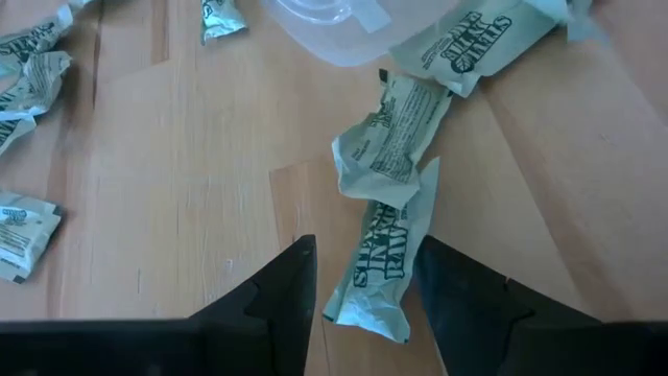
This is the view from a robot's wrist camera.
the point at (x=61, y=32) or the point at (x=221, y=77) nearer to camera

The point at (x=221, y=77).

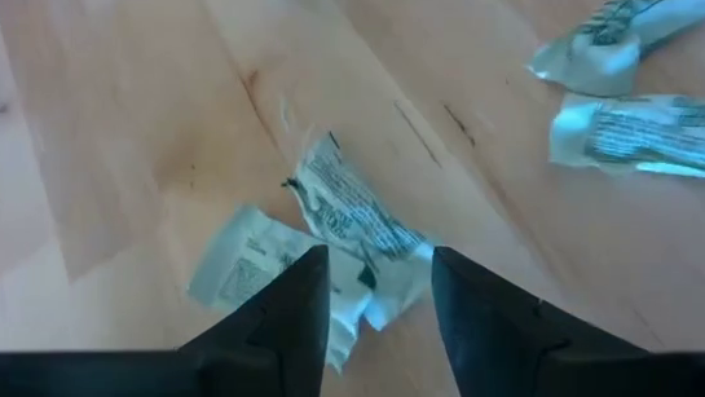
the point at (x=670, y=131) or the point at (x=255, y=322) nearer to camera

The point at (x=255, y=322).

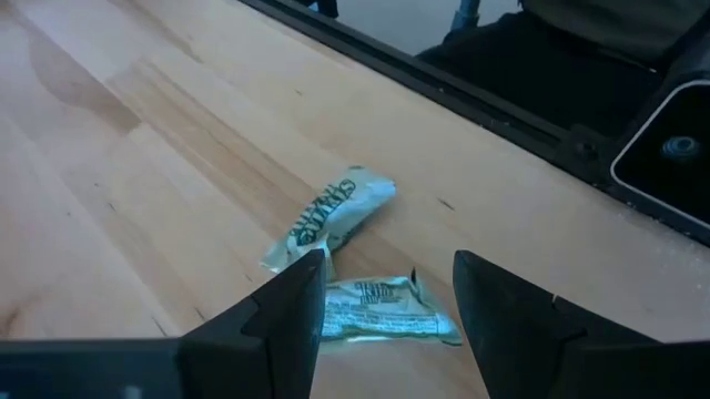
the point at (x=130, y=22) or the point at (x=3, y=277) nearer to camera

The point at (x=3, y=277).

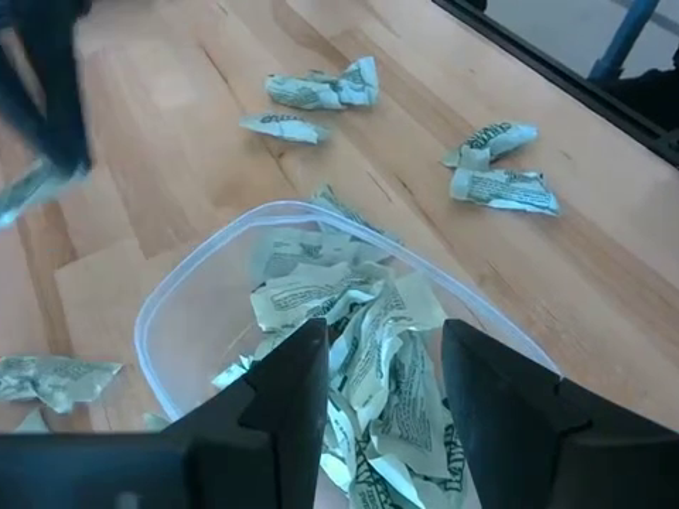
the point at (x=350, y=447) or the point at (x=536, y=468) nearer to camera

The point at (x=536, y=468).

